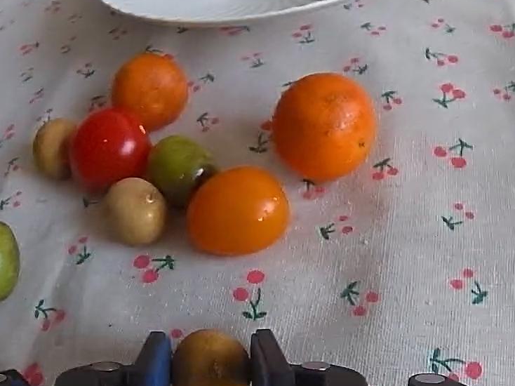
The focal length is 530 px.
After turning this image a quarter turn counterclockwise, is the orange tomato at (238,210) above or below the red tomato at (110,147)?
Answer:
Above
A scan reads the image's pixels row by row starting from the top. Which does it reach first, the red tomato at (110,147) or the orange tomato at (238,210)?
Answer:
The red tomato
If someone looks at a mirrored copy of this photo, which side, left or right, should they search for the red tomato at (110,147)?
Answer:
Right
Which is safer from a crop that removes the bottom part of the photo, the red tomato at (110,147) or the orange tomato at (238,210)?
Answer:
The red tomato
